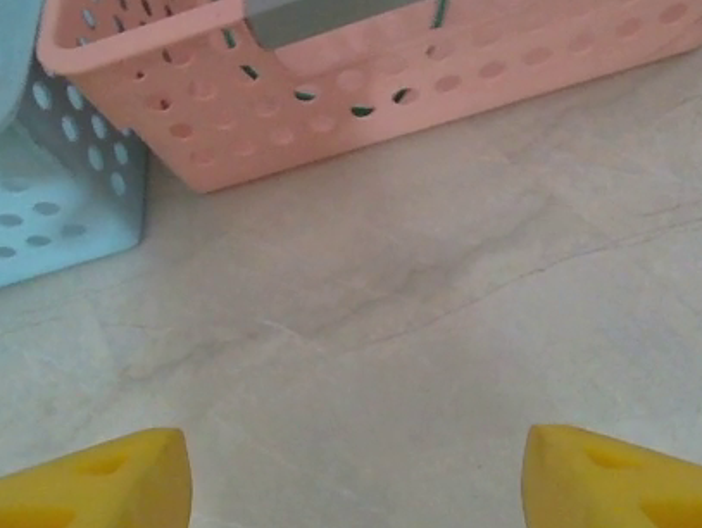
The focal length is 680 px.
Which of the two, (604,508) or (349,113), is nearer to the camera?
(604,508)

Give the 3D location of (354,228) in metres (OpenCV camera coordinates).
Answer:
(0.001, -0.012, 0.231)

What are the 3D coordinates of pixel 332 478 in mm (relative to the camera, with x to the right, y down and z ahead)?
(-5, 59, 193)

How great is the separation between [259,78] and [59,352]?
12.3 centimetres

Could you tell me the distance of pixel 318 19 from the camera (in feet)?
0.570

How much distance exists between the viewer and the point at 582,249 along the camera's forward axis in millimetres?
203

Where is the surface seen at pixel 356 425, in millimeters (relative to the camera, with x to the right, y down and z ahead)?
(1, 46, 198)

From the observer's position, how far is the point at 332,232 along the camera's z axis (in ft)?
0.764

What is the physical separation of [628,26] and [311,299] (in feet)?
0.435

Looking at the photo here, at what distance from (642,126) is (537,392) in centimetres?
9.5

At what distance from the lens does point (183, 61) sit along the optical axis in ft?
0.615

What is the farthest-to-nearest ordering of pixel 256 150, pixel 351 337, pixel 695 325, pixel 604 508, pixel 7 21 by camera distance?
pixel 7 21 > pixel 256 150 > pixel 351 337 > pixel 695 325 > pixel 604 508

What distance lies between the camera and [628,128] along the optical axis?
0.716ft

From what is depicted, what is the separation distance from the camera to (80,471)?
0.259 feet

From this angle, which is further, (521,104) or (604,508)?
(521,104)

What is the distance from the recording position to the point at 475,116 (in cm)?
23.8

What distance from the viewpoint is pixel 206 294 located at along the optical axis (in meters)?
0.236

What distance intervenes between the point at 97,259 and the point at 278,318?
3.30 inches

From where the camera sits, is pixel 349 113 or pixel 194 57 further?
pixel 349 113

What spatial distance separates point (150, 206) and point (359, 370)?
113 mm

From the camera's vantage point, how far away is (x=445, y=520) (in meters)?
0.179

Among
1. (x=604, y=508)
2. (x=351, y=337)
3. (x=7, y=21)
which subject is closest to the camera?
(x=604, y=508)

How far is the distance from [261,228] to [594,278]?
0.371 ft
